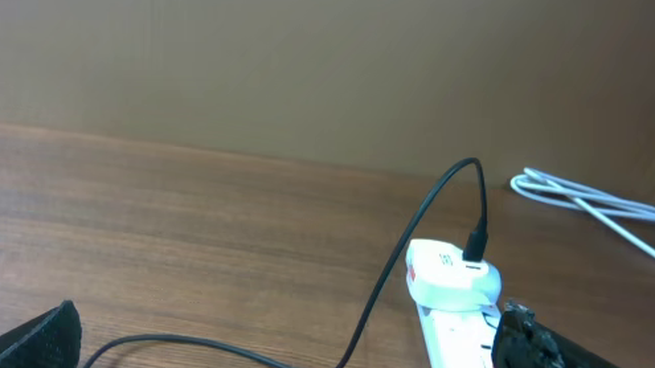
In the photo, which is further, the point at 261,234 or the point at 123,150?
the point at 123,150

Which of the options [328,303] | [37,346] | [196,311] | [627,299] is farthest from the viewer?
[627,299]

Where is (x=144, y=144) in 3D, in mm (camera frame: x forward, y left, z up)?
(605, 268, 57)

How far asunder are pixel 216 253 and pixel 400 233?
210 millimetres

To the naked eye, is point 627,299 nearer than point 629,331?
No

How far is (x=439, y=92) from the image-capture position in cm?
60.3

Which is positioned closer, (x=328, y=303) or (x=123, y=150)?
(x=328, y=303)

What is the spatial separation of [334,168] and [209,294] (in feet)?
1.035

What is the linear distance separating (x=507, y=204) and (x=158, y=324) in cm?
48.5

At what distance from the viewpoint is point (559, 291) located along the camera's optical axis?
0.449m

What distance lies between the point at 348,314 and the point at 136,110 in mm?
433

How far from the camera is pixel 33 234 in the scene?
387 mm

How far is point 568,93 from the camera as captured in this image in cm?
61.1

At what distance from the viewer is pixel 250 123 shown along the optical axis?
615mm

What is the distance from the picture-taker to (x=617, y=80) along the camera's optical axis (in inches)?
23.79

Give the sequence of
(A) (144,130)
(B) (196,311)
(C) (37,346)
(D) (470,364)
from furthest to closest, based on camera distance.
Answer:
(A) (144,130), (B) (196,311), (D) (470,364), (C) (37,346)

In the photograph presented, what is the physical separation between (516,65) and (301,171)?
32.2 centimetres

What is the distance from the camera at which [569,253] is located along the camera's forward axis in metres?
0.520

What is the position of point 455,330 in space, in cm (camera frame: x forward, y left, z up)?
(33.6, -9.6, -11.0)

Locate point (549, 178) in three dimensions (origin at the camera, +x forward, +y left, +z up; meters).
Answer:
(0.651, -0.320, 0.009)

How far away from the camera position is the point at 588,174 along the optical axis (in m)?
0.668

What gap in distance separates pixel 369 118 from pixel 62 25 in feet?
1.447

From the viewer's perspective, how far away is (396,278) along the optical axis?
1.387 ft
